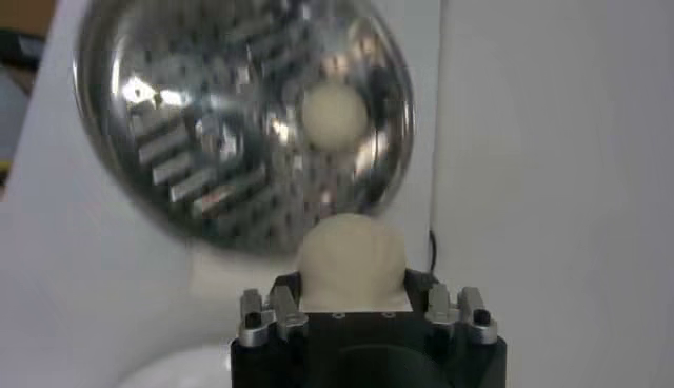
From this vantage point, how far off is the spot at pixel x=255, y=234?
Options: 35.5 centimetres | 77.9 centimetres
35.5 centimetres
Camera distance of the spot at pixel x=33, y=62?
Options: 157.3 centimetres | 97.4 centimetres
97.4 centimetres
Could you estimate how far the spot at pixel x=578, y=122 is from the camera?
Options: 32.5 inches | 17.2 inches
32.5 inches
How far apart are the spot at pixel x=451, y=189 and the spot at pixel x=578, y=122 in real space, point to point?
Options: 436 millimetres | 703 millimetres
436 millimetres
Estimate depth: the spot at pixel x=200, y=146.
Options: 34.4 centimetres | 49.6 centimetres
34.4 centimetres
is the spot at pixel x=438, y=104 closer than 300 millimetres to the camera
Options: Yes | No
No
